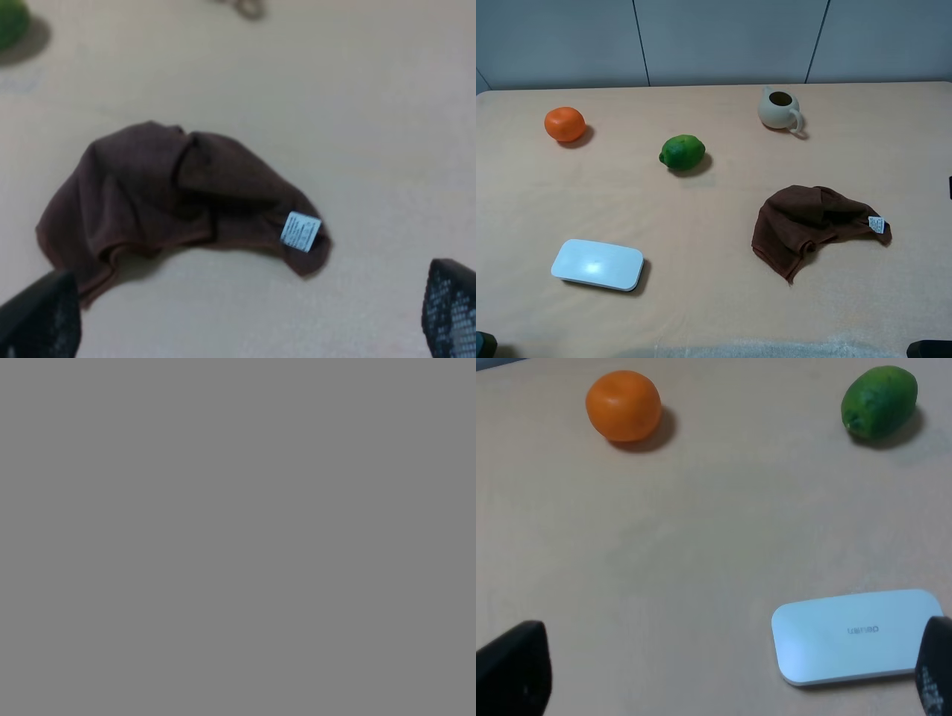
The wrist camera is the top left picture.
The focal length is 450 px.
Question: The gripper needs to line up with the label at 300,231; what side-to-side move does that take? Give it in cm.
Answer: right by 5.2 cm

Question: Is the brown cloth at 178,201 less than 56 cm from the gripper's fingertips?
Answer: yes

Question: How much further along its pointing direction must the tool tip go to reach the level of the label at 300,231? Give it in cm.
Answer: 21.0 cm

